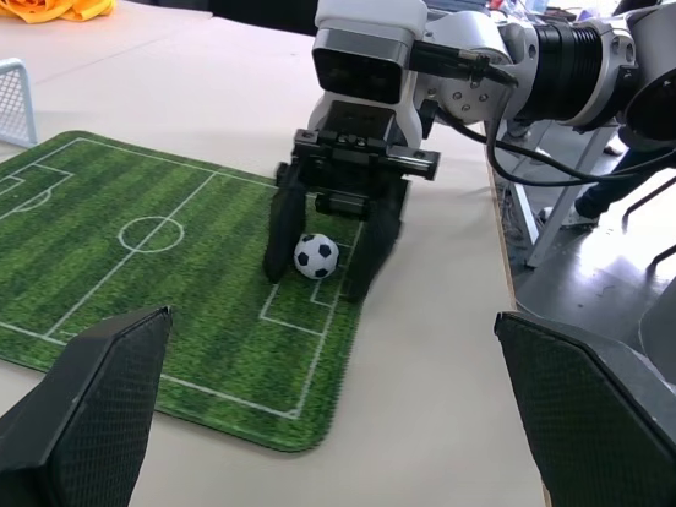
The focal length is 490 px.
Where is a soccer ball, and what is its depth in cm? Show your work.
Pixel: (317, 257)
Edges: (312, 278), (319, 234)
Span in the image = sqrt((319 - 312)^2 + (278 - 234)^2) = 45 px
Actual span ≈ 2.2 cm
Depth = focal length * actual span / span in the image = 490 * 2.2 / 45 = 24.0 cm
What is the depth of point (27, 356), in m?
0.188
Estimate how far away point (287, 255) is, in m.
0.243
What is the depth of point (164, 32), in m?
0.653
